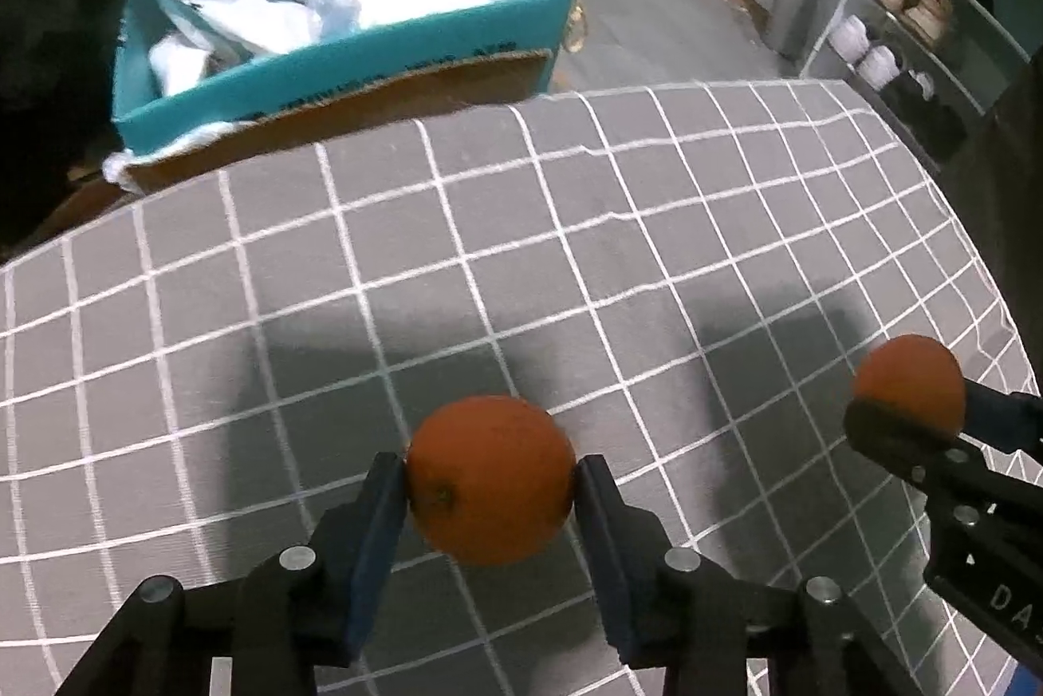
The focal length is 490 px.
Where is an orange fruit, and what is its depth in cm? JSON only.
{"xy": [487, 464], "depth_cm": 10.8}
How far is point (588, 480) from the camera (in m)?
0.104
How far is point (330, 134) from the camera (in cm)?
32.6
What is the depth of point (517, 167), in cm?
18.9
